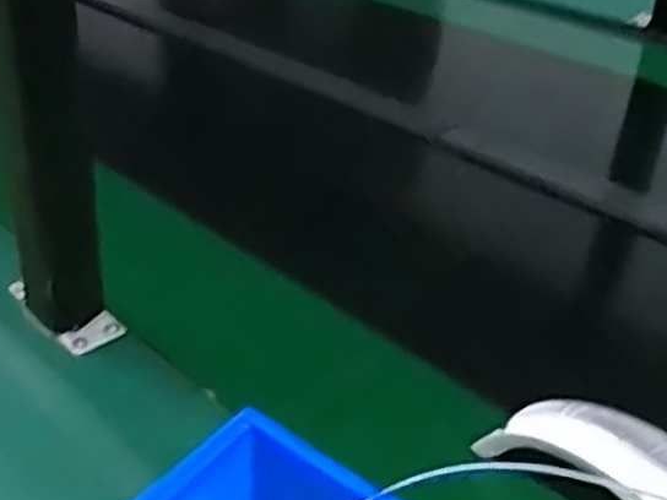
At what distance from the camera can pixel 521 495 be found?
474 millimetres

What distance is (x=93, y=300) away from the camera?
22.98 inches

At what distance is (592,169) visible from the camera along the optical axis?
124.2 cm

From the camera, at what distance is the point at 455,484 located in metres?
0.476

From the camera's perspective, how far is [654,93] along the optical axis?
1185 mm

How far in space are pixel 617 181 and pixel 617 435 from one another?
78.1 centimetres

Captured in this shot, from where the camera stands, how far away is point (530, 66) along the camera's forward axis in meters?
1.260

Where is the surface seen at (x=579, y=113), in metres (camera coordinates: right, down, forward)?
(0.324, -0.184, 1.236)

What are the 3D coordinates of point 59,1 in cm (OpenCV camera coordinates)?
(-19.2, -17.4, 59.0)

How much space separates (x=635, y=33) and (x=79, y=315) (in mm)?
875

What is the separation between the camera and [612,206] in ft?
4.036

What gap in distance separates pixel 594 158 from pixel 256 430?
0.920 metres

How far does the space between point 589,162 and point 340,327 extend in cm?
71.4

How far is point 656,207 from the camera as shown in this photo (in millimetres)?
1198

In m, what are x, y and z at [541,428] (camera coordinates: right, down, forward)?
(0.115, 0.101, 0.522)

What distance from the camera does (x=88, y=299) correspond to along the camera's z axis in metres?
0.581

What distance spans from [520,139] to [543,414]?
80.1 centimetres
